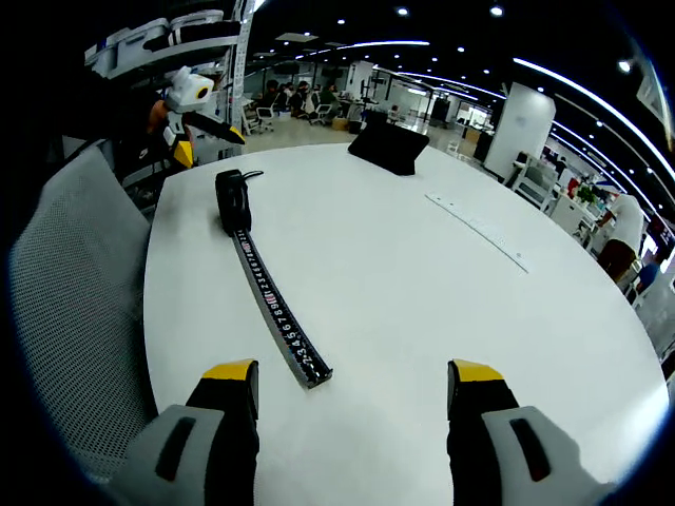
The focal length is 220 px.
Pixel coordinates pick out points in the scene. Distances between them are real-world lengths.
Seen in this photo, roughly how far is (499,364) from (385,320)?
0.518 ft

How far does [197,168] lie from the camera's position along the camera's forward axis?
50.3cm

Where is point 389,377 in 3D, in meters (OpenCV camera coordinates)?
(0.041, 0.114, 0.189)

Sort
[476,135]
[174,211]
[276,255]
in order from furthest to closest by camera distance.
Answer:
[476,135] → [174,211] → [276,255]

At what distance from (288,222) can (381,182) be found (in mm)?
282

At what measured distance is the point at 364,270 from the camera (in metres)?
0.293

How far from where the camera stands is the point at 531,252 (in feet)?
1.349

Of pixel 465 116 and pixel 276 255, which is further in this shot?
pixel 465 116

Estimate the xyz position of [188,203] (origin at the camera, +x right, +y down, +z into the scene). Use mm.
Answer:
(-320, -110, 362)

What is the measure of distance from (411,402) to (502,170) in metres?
5.327

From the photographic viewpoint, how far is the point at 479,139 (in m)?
4.061

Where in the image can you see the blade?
(276, 308)

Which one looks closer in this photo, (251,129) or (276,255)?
(276,255)

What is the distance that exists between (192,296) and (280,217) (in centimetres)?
19.3

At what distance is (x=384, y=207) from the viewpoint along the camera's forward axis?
0.430m

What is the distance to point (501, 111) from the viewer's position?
11.043ft

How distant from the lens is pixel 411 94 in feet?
15.448

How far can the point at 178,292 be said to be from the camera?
0.715 feet

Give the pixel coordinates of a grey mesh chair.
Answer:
(74, 306)
